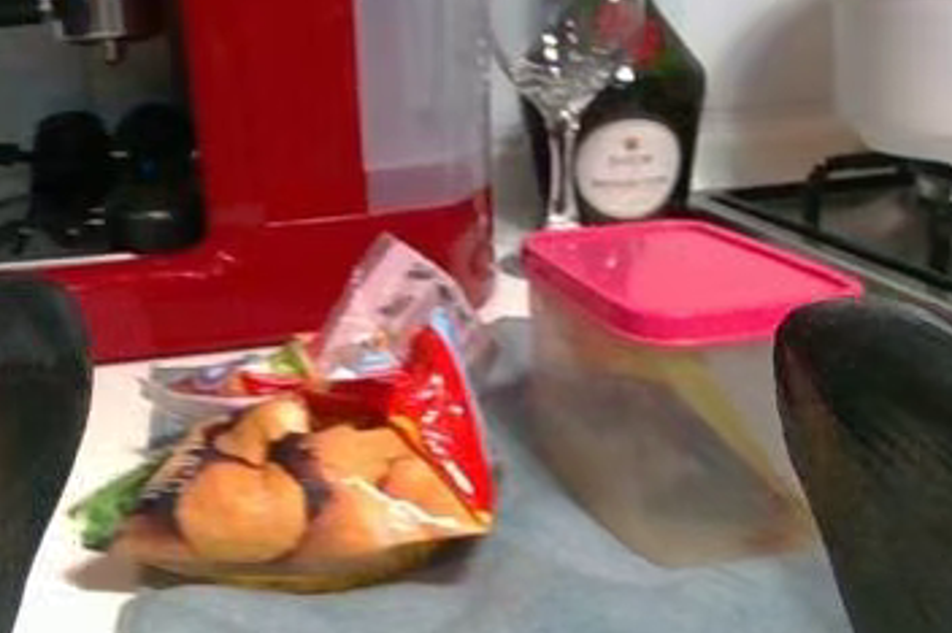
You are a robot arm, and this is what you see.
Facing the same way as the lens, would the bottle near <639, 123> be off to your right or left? right
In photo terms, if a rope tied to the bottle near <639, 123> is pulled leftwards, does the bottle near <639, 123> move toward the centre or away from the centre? toward the centre
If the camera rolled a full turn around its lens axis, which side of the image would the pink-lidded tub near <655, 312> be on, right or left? right
